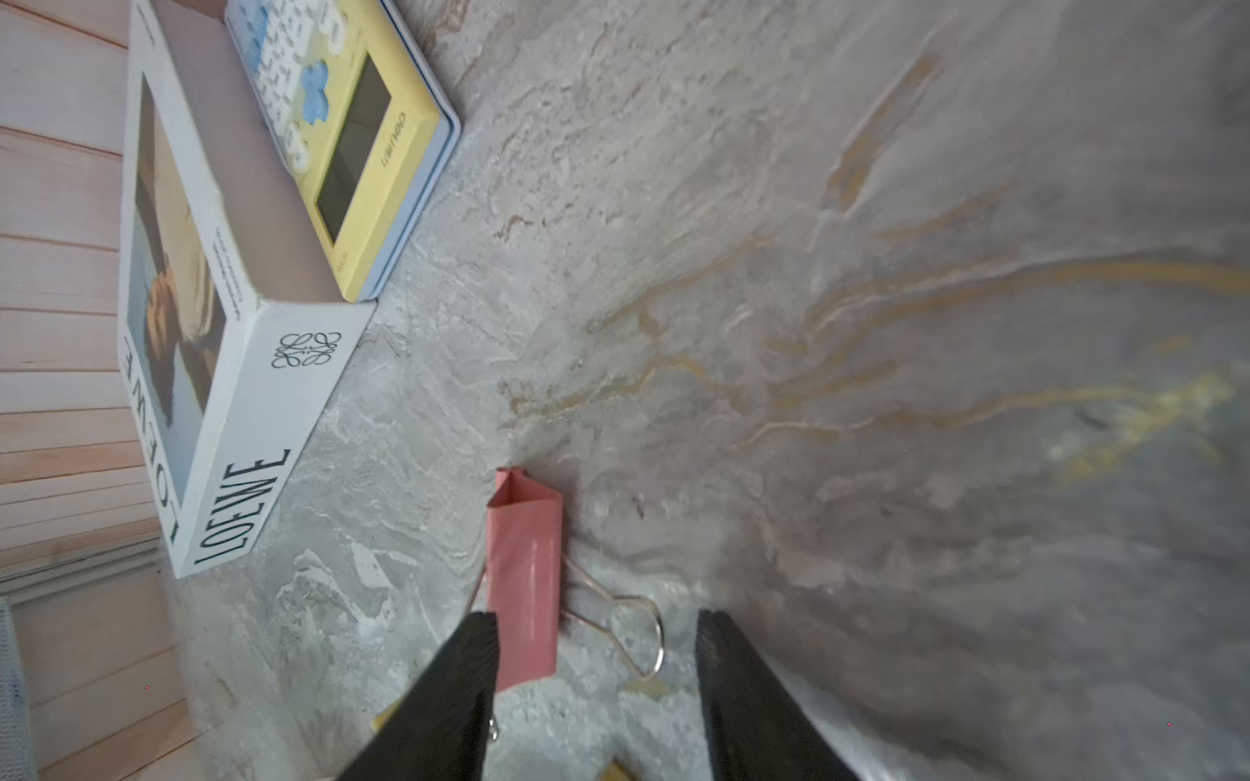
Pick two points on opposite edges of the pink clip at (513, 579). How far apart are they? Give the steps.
Physical size: about 2.2 cm
Edges: (483, 578), (561, 581)
Size in the image = sqrt((561 - 483)^2 + (581 - 578)^2) = 78 px
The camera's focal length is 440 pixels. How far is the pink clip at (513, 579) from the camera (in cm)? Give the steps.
Depth = focal length * physical size / size in the image = 440 * 2.2 / 78 = 12.4 cm
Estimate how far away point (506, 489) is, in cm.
12.9
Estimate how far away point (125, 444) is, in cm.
47.3
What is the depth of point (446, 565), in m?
0.17
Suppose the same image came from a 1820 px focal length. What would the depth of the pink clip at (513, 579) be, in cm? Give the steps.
Depth = focal length * physical size / size in the image = 1820 * 2.2 / 78 = 51.3 cm
